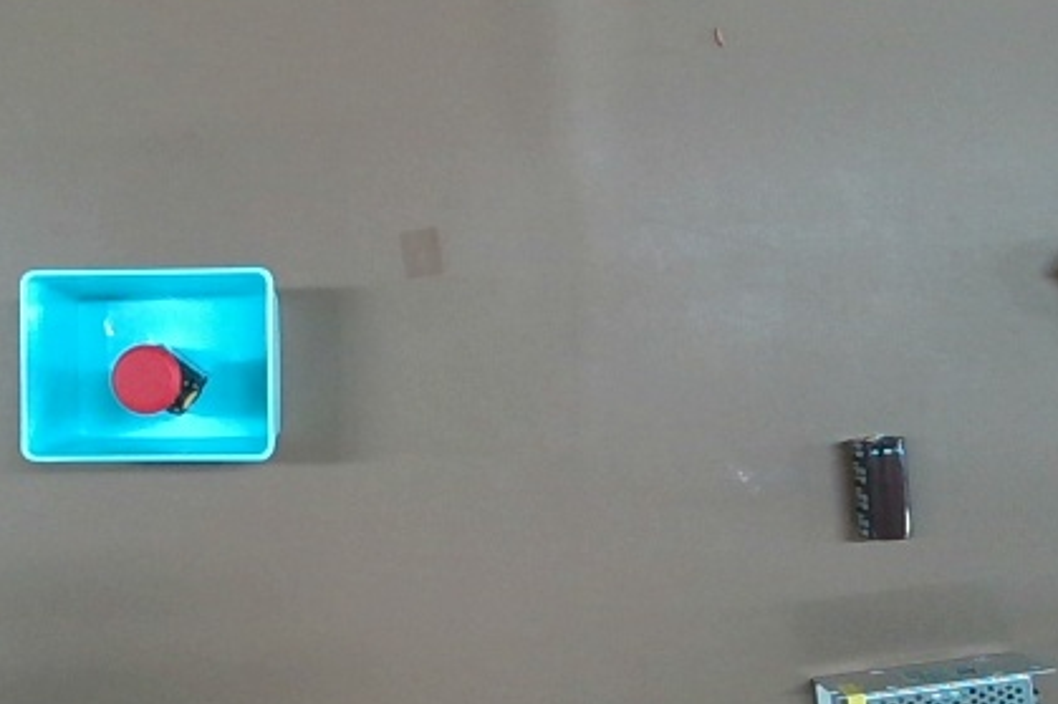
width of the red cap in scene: 1.5 in.
